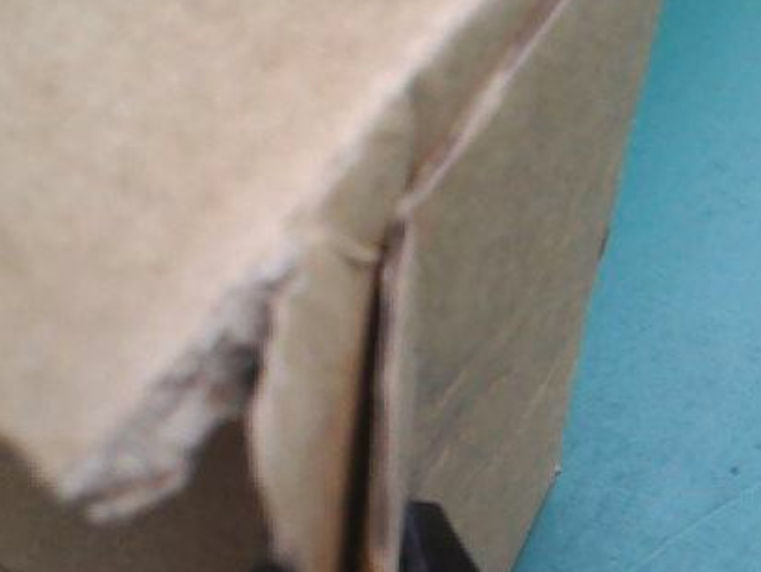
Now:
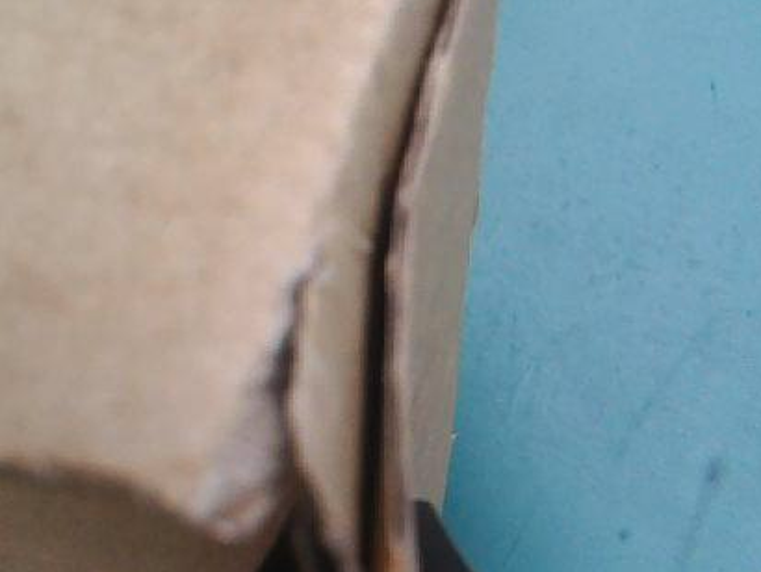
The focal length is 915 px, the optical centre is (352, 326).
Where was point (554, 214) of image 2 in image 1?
out of view
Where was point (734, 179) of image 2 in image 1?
out of view
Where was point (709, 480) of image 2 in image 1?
out of view
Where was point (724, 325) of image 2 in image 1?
out of view
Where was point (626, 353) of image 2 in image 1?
out of view
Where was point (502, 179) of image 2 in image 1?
out of view
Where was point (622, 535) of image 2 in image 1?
out of view
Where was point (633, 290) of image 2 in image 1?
out of view
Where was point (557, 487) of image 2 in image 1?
out of view
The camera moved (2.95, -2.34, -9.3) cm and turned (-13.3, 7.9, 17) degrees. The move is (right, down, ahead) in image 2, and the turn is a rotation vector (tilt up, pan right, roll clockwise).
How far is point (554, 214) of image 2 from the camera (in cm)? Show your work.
Same point in image 1: out of view, so can't triangulate
Depth by eye ~ 34.5 cm
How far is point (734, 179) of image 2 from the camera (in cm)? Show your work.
Same point in image 1: out of view, so can't triangulate
Depth by eye ~ 33.9 cm
